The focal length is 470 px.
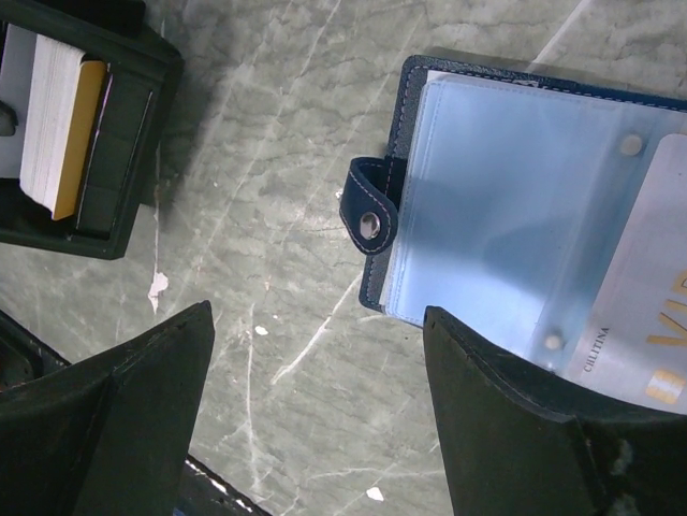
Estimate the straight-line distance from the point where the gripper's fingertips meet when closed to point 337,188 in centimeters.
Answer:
7.4

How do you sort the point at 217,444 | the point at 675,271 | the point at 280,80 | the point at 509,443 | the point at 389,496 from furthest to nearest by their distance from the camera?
the point at 217,444 > the point at 389,496 > the point at 280,80 > the point at 675,271 > the point at 509,443

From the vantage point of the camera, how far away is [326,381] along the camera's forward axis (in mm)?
243

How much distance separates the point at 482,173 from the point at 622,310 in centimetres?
6.3

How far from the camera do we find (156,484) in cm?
10.1

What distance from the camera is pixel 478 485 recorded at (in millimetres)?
92

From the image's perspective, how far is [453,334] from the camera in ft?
0.37

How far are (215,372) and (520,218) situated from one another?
0.683 ft

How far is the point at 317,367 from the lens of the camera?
0.24 m

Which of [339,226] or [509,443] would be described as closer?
[509,443]

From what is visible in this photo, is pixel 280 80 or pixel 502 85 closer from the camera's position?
pixel 502 85

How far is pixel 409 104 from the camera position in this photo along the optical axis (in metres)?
0.17

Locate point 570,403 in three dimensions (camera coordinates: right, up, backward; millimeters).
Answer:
(35, -22, -72)

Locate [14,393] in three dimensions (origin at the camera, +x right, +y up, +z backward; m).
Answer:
(-0.056, -0.023, -0.078)

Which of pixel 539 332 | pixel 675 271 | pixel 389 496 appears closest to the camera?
pixel 675 271

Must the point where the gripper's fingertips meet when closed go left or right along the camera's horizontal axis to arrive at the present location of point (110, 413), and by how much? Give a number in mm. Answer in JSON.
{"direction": "left", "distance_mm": 32}

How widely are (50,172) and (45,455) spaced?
0.19 metres

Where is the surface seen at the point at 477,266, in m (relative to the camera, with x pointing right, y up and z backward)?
(0.049, -0.003, -0.173)

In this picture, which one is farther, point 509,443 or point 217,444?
point 217,444

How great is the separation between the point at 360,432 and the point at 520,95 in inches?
6.96

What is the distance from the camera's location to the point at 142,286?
30.0cm

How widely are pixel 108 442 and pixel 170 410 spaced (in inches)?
1.15

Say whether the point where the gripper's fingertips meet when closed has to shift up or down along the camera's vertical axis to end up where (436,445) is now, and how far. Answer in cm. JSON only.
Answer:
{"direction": "down", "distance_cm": 7.0}

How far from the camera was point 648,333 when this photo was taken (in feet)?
0.48

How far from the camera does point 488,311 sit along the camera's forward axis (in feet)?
0.58

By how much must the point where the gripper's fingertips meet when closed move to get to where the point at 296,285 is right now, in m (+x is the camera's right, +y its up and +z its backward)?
(-0.015, 0.004, -0.085)

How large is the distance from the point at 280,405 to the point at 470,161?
0.580ft
